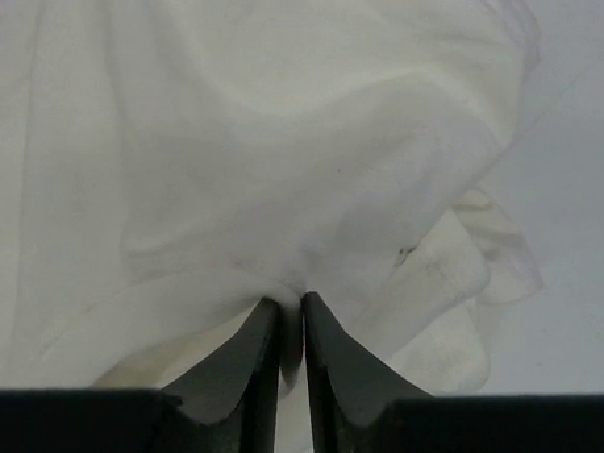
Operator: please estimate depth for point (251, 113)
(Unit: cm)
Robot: roughly 17.1 cm
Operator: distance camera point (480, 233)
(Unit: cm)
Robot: roughly 24.1 cm
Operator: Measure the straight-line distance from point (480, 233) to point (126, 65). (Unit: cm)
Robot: roughly 16.7 cm
